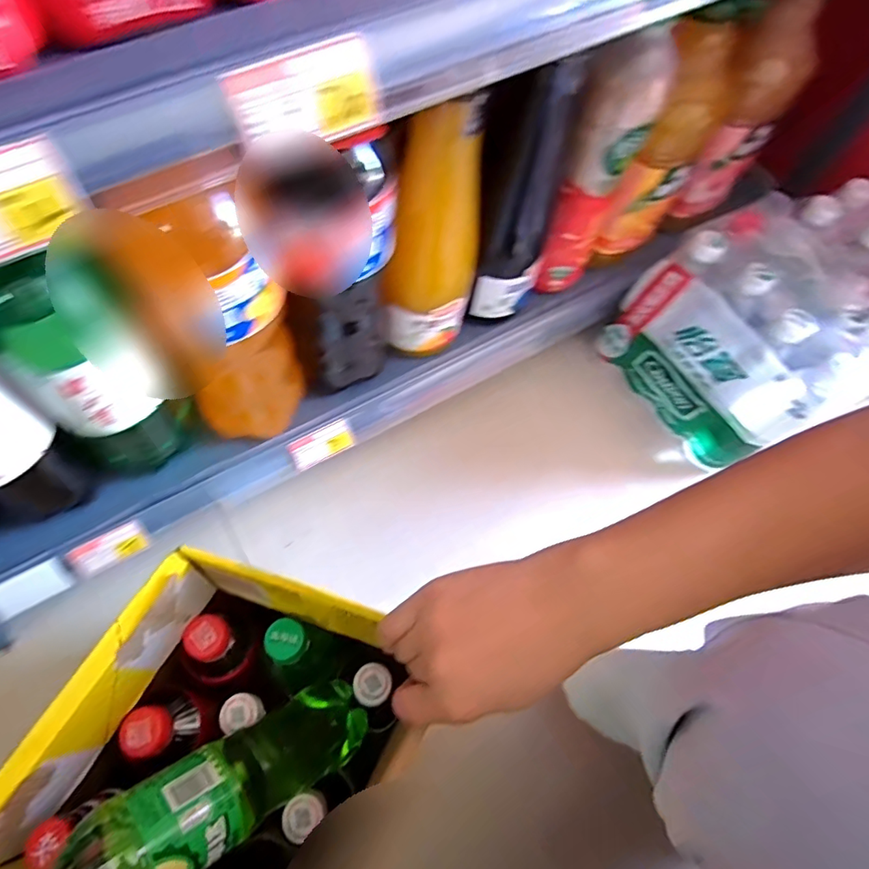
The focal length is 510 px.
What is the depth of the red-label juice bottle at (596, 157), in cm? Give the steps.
Opposite edges: (649, 26), (559, 292)
Physical size ≈ 29.6 cm
Apparent size = √((649 - 559)² + (292 - 26)²) = 281 px
Distance = focal length · physical size / apparent size = 510 · 29.6 / 281 = 53.7 cm
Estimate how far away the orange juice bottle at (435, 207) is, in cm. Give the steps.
Opposite edges: (458, 98), (416, 356)
Physical size ≈ 25.6 cm
Apparent size = √((458 - 416)² + (356 - 98)²) = 261 px
Distance = focal length · physical size / apparent size = 510 · 25.6 / 261 = 50.0 cm
